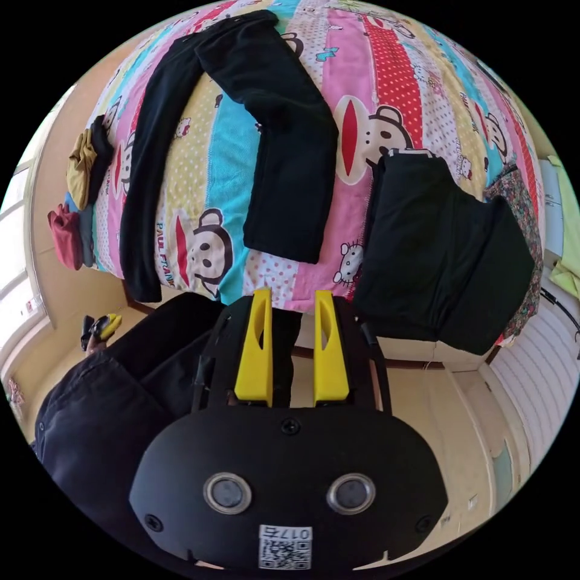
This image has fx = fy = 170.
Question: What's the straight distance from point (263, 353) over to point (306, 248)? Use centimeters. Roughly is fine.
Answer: 23cm

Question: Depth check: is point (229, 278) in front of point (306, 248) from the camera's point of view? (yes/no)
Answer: no

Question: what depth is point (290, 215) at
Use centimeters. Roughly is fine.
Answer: 26cm

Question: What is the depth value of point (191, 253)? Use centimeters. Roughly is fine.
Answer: 31cm

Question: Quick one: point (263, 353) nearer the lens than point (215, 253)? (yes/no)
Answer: yes

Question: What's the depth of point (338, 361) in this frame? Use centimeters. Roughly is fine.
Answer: 7cm

